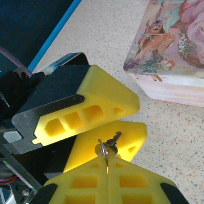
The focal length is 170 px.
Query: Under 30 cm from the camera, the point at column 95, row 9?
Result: Nope
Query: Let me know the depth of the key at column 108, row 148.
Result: I'd say 10.9 cm.
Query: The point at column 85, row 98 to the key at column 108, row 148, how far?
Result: Roughly 4.1 cm.
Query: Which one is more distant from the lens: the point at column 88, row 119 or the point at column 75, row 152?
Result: That's the point at column 75, row 152.
